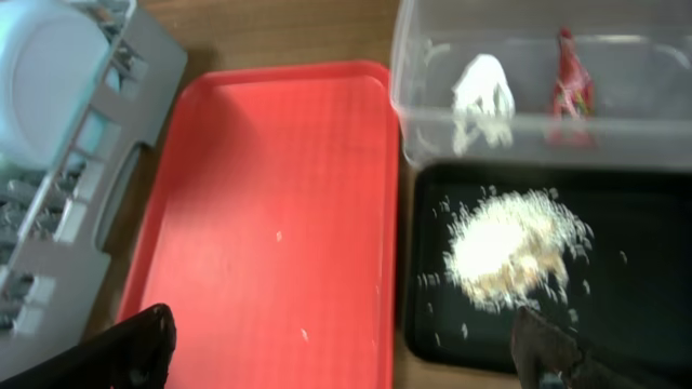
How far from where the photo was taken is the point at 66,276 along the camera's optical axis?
38.0cm

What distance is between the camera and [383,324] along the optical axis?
33.3 cm

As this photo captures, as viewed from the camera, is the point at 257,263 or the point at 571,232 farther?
the point at 257,263

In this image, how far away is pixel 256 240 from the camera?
0.396 meters

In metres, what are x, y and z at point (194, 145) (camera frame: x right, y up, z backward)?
(-0.197, 0.064, -0.463)

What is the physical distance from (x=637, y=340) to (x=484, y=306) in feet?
0.404

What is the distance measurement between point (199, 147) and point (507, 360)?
42.2 cm

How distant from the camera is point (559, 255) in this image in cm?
32.7

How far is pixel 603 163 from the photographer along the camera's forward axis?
1.062 feet

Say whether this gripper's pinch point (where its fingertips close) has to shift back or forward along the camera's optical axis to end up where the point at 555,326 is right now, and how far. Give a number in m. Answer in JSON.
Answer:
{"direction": "back", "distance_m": 0.017}

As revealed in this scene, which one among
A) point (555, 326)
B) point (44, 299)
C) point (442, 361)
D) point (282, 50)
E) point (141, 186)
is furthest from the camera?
point (282, 50)

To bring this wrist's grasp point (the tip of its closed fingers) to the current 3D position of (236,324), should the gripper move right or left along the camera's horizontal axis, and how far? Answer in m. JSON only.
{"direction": "left", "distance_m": 0.111}

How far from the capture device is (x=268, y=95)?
0.468 meters

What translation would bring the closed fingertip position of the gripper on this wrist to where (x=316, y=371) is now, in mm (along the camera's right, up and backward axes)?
(-25, -135, -240)

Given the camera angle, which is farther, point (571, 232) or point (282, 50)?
point (282, 50)

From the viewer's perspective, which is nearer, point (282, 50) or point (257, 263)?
point (257, 263)

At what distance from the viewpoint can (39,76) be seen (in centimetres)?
33.2

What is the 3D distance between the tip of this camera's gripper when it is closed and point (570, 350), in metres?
0.053

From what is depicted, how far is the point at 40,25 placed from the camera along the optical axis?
0.323 m

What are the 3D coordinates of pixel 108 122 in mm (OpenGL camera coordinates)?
(-281, 85, -417)

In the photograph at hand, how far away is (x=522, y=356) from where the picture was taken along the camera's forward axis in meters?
0.089

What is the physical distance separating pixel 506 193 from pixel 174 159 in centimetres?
40.3

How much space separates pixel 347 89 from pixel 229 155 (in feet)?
0.564

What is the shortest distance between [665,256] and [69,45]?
2.005 feet

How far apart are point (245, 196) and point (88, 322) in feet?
0.766

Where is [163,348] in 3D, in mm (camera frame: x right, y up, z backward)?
(-46, -40, -90)

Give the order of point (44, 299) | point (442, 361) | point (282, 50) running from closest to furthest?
1. point (442, 361)
2. point (44, 299)
3. point (282, 50)
